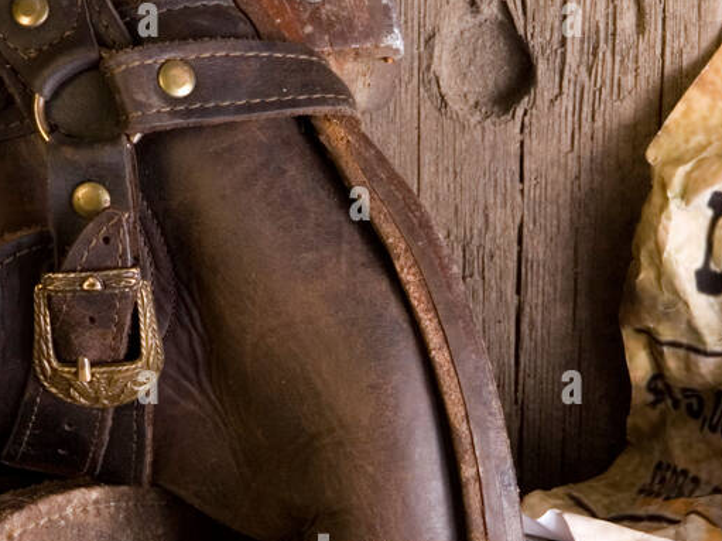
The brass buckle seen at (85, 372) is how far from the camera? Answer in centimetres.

About 72cm

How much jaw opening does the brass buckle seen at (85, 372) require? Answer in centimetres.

About 4cm

